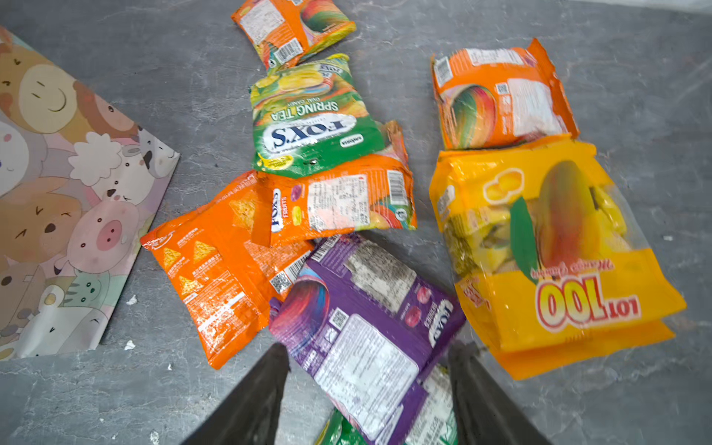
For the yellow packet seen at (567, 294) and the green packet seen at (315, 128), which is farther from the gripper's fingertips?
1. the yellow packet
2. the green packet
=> 2
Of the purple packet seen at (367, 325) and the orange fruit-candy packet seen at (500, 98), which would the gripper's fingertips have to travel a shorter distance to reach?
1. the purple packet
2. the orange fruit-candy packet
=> 1
